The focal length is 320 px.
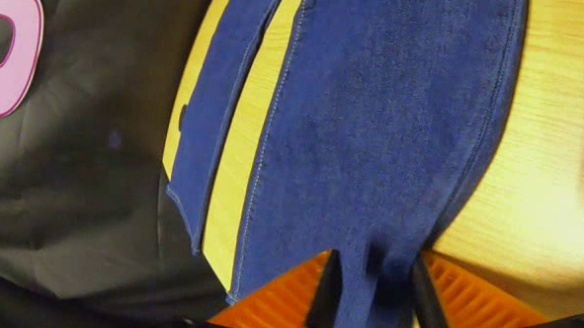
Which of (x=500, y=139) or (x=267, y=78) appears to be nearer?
(x=500, y=139)

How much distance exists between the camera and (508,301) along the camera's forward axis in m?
0.085

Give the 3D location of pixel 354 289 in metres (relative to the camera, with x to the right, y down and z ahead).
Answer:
(0.032, 0.086, 0.174)

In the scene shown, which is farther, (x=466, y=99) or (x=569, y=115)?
(x=466, y=99)

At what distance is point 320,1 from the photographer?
23.9 cm

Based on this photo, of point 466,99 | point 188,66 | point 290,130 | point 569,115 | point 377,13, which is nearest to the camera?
point 569,115

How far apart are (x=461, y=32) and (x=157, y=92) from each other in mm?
686

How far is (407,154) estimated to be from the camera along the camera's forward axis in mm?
155

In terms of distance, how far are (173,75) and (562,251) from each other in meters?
0.756

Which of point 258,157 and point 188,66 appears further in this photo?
point 188,66

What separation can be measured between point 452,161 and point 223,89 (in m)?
0.329

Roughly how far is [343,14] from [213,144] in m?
0.252

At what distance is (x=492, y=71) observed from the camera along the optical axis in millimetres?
114

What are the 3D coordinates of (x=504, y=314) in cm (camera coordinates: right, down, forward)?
(6.7, 6.3, 7.9)

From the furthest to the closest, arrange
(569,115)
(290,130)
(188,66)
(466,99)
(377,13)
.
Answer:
(188,66) > (290,130) > (377,13) > (466,99) > (569,115)

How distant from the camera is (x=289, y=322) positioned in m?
0.097

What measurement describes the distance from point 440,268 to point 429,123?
8.0 cm

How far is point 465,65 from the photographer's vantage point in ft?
0.415

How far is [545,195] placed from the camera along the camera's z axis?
9.6 centimetres

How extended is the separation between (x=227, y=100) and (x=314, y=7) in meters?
0.174

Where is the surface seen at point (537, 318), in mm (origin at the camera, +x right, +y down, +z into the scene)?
(75, 64, 70)

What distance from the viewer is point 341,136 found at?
0.199 m

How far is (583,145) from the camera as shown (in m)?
0.083
